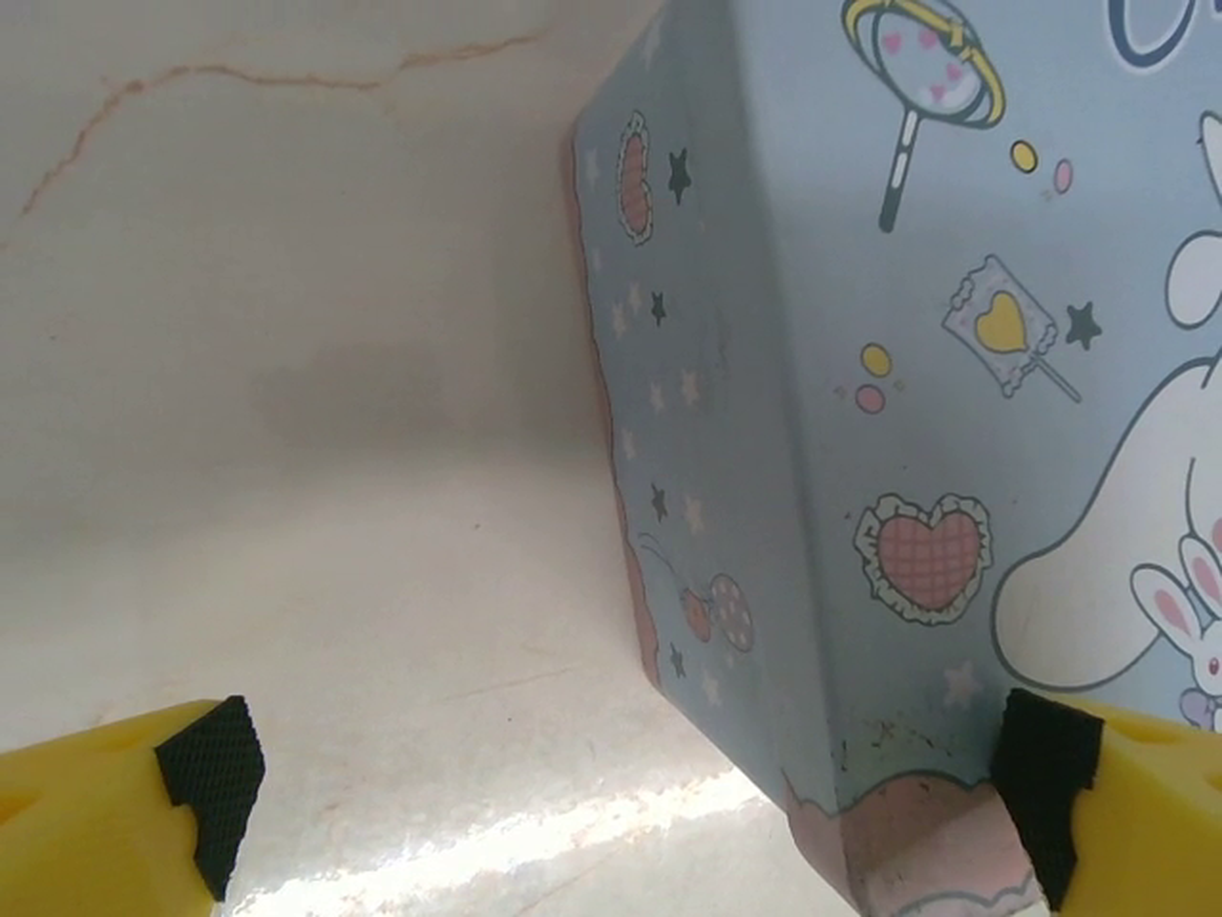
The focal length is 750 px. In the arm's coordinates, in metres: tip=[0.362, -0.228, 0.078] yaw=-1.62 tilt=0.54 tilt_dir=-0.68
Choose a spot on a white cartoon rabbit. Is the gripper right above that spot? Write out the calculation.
White cartoon rabbit: pixel (1165, 600)
Spot straight below the gripper: (530, 620)
Gap right in the image: about 0.070 m
Gap up in the image: about 0.013 m
Image right, in the arm's axes = (cos(yaw), sin(yaw)) = (cos(-1.62), sin(-1.62)) = (-0.049, -0.999)
Image up, in the arm's axes = (-sin(yaw), cos(yaw)) = (0.999, -0.049)
Move = gap right * image right + gap up * image up = 0.070 * (-0.049, -0.999) + 0.013 * (0.999, -0.049) = (0.010, -0.071) m
Goal = tip + move = (0.362, -0.228) + (0.010, -0.071) = (0.372, -0.299) m
Distance to move = sqrt(0.010^2 + (-0.071)^2) = 0.072 m
Lined up (within 0.02 m)? 0.072 >= 0.02, so no
